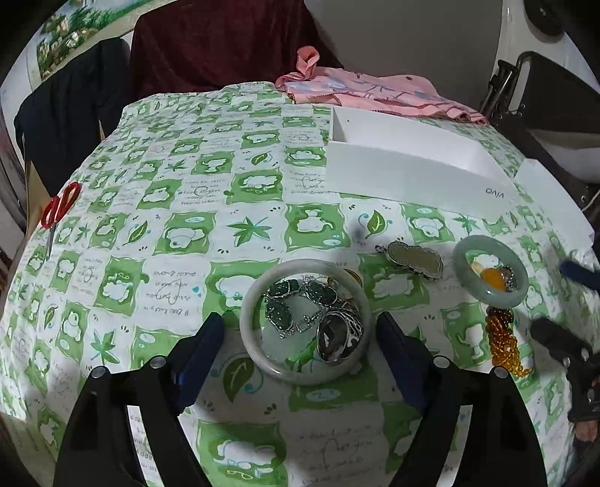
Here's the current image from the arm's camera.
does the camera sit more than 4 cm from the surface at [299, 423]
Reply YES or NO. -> YES
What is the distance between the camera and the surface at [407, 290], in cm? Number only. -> 13.1
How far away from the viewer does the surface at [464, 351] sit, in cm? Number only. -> 10.5
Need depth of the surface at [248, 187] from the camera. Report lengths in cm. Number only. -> 18.3
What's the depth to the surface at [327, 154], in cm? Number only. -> 15.8
